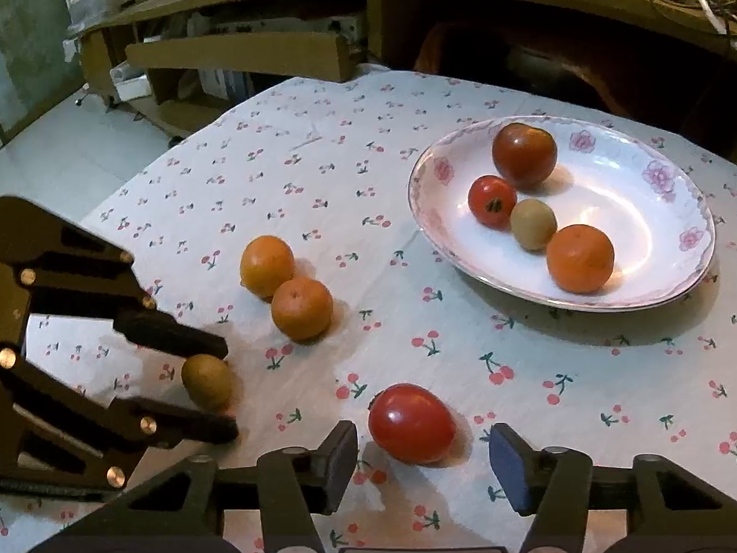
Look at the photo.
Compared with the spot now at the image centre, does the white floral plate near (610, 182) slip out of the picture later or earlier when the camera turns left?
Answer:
earlier
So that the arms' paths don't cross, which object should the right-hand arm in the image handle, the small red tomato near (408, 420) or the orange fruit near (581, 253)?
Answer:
the orange fruit
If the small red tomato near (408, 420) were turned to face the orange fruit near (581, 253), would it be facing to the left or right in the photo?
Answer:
right
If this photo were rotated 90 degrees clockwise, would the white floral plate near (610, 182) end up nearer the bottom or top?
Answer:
bottom
